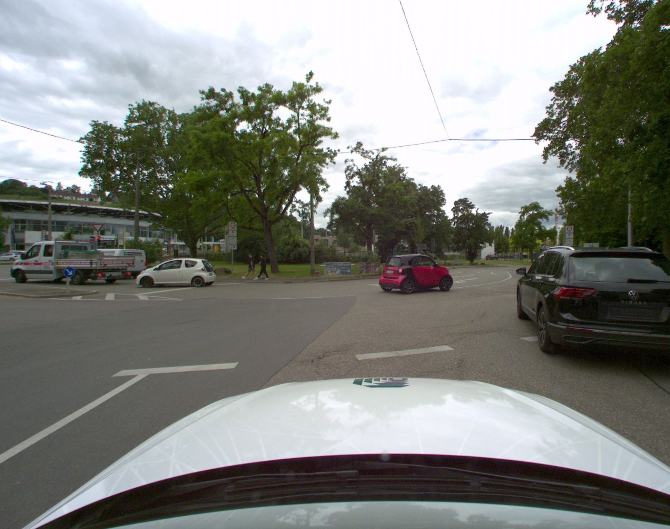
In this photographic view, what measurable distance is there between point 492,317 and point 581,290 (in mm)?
3508

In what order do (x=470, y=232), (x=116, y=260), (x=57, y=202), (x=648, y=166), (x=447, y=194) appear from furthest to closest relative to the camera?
(x=57, y=202)
(x=470, y=232)
(x=447, y=194)
(x=116, y=260)
(x=648, y=166)

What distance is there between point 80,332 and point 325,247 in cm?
4152

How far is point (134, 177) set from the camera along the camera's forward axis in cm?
4218

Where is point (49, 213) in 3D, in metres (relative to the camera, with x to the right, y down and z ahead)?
(-66.34, -12.08, 87.82)

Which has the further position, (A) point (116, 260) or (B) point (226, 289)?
(A) point (116, 260)

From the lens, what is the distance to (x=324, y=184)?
2303 centimetres

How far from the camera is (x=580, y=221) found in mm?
24338

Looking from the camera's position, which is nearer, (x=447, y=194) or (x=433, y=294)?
(x=433, y=294)

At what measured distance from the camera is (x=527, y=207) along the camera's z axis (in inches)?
2567

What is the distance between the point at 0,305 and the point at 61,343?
25.7 feet

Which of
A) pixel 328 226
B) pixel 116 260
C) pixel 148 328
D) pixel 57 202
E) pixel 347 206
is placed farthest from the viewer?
pixel 57 202

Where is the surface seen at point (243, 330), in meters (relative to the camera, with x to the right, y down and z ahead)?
(-1.80, 1.30, 7.13)

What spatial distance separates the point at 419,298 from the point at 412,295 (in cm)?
87

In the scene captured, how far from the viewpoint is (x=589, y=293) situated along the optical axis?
3.96 metres

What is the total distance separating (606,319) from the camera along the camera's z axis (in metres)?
3.86

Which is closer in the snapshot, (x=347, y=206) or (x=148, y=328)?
(x=148, y=328)

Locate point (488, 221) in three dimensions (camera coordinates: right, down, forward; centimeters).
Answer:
(2798, -768, 5732)

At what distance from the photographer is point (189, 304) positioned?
36.8 feet

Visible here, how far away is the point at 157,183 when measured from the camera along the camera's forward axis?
126 feet

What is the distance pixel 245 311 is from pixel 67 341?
360 cm

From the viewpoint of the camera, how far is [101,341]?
6607 mm

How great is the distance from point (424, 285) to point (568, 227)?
68.1 ft
